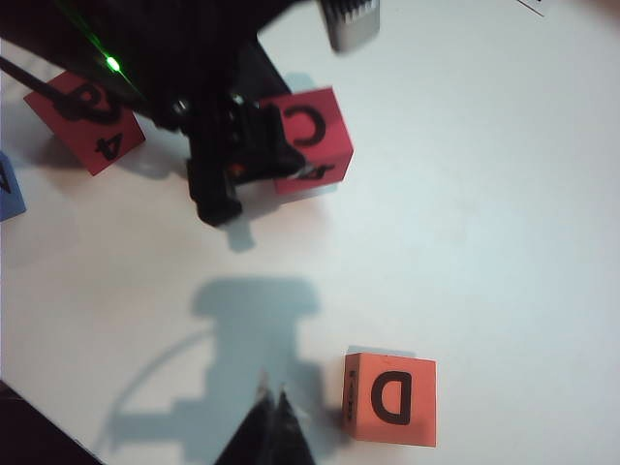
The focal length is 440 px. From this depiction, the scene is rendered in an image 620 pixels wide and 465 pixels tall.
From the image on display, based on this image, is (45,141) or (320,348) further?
(45,141)

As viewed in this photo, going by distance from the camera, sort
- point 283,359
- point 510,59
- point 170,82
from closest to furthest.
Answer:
point 170,82
point 283,359
point 510,59

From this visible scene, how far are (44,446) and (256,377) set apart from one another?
238 millimetres

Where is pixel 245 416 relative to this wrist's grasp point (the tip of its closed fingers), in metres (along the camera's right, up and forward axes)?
(-0.040, -0.092, 0.212)

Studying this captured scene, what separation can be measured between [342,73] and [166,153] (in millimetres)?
173

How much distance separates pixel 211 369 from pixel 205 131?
185 millimetres

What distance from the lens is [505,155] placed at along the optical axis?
1.307 ft

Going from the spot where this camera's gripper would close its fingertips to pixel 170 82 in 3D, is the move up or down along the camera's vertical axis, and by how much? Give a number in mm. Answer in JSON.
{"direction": "up", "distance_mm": 101}

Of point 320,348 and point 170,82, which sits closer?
point 170,82

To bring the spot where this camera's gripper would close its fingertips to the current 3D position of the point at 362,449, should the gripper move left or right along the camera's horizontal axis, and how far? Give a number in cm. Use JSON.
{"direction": "right", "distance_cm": 4.2}

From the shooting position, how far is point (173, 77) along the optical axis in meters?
0.19

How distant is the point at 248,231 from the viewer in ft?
1.15

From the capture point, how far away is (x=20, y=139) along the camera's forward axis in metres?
0.35

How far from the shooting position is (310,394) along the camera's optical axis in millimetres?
318

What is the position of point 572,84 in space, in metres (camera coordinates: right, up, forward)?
(0.250, 0.143, 0.431)

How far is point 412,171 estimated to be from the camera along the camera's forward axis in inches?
15.05

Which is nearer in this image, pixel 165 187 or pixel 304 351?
pixel 304 351

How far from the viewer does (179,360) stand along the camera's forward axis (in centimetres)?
31.5

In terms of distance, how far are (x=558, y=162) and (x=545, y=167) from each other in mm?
14

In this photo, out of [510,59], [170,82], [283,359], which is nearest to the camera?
[170,82]

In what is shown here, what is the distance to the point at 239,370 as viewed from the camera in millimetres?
317

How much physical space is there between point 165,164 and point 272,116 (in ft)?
0.59

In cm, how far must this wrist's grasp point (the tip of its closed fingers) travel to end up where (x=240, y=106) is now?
14.2

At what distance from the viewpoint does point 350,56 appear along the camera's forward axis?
0.41 metres

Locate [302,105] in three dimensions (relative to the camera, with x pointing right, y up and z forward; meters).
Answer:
(-0.008, 0.083, 0.289)

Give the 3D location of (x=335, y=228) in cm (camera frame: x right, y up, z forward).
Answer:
(1.6, 0.2, 35.9)

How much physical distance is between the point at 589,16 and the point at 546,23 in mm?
54
